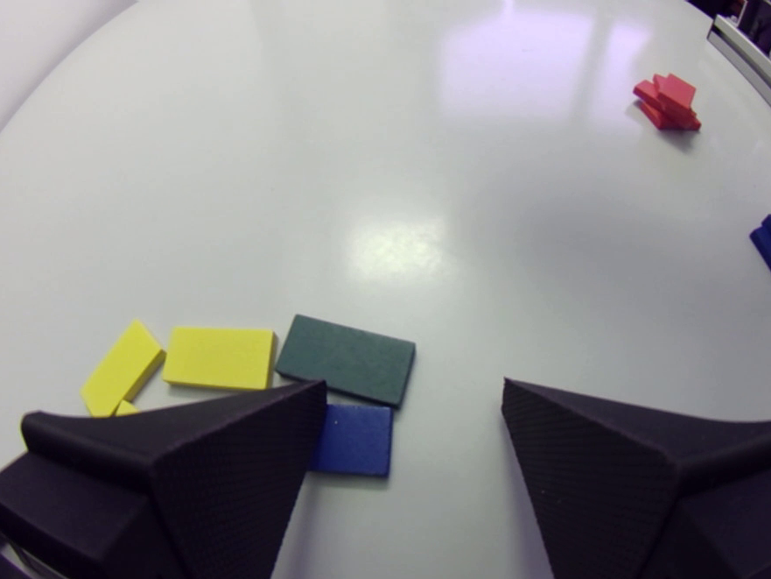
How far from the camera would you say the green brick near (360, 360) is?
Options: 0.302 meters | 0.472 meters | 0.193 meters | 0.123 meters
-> 0.123 meters
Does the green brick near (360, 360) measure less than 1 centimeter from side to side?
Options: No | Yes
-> No
